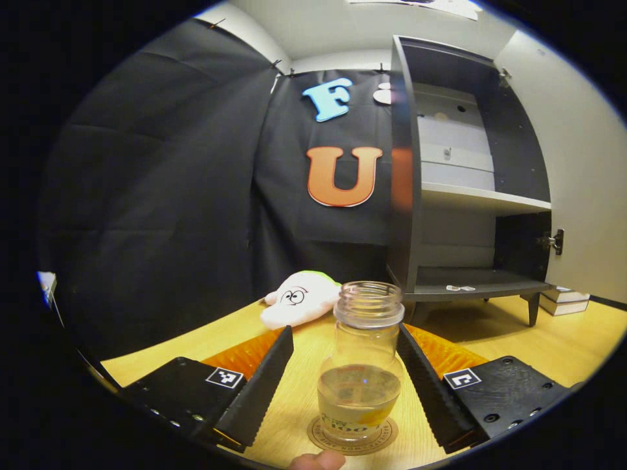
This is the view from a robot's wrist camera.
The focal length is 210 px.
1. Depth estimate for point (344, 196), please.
approx. 78.3 centimeters
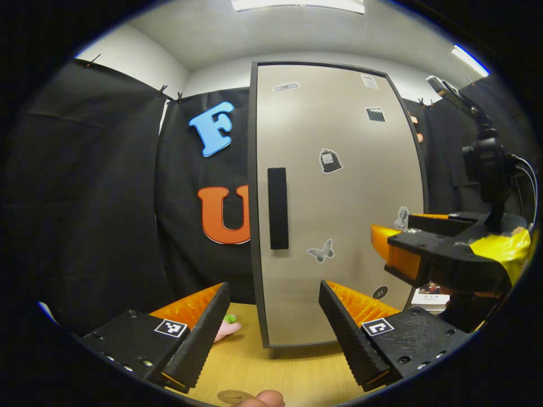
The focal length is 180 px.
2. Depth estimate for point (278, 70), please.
approx. 32.5 centimeters
